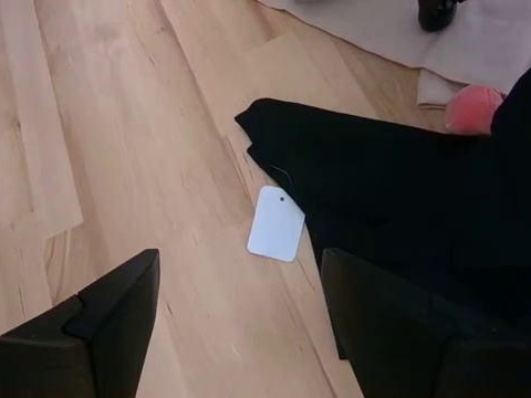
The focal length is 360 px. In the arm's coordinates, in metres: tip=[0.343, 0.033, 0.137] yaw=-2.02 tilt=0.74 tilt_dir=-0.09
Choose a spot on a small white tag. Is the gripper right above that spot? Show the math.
Small white tag: at (277, 224)
Where the gripper would land: (297, 297)
Offset right in the image ≈ -0.011 m
Offset up in the image ≈ 0.052 m
Image right, in the arm's axes = (cos(yaw), sin(yaw)) = (cos(-2.02), sin(-2.02)) = (-0.434, -0.901)
Image up, in the arm's axes = (-sin(yaw), cos(yaw)) = (0.901, -0.434)
Move = offset right * image right + offset up * image up = -0.011 * (-0.434, -0.901) + 0.052 * (0.901, -0.434) = (0.052, -0.013) m
New position = tip + move = (0.343, 0.033) + (0.052, -0.013) = (0.395, 0.020) m
Length of the move = sqrt(0.052^2 + (-0.013)^2) = 0.054 m
Lined up (within 0.02 m)? 0.054 >= 0.02, so no
